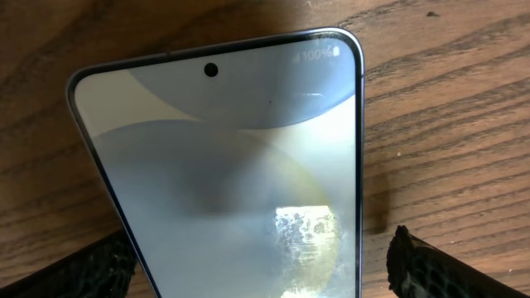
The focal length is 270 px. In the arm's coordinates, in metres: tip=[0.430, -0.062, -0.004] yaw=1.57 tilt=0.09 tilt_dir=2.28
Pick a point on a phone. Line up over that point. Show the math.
Phone: pixel (219, 125)
Where the gripper would land: (262, 244)
Gap right in the image: about -0.013 m
Gap up in the image: about 0.044 m
Image right, in the arm's axes = (cos(yaw), sin(yaw)) = (cos(1.57), sin(1.57)) = (0.001, 1.000)
Image up, in the arm's axes = (-sin(yaw), cos(yaw)) = (-1.000, 0.001)
Move = gap right * image right + gap up * image up = -0.013 * (0.001, 1.000) + 0.044 * (-1.000, 0.001) = (-0.044, -0.013) m
Goal = tip + move = (0.430, -0.062) + (-0.044, -0.013) = (0.386, -0.075) m
Distance to move = sqrt((-0.044)^2 + (-0.013)^2) = 0.046 m
Lined up before moving (within 0.02 m)? 0.046 >= 0.02, so no
